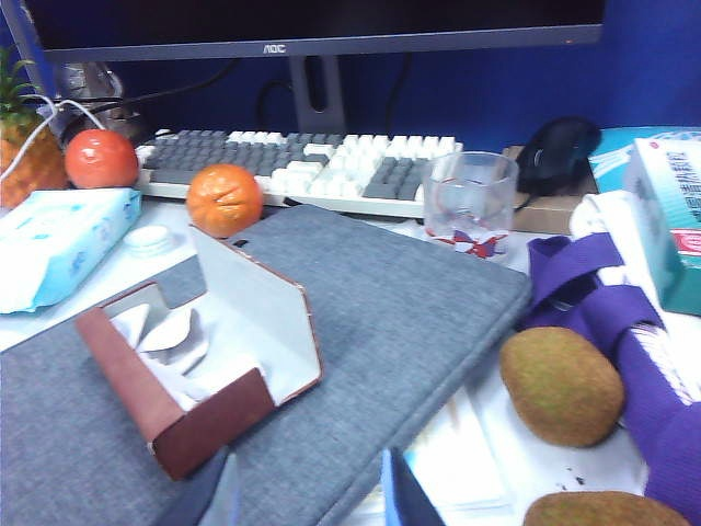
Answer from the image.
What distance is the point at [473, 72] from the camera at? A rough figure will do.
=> Roughly 59 centimeters.
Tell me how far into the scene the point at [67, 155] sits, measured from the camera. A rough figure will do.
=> Roughly 57 centimeters.
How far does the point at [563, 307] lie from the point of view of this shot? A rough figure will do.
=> Roughly 34 centimeters.
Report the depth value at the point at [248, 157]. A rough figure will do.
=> Roughly 62 centimeters.
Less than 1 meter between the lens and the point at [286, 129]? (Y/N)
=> Y.
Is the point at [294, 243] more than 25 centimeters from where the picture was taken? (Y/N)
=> Y.
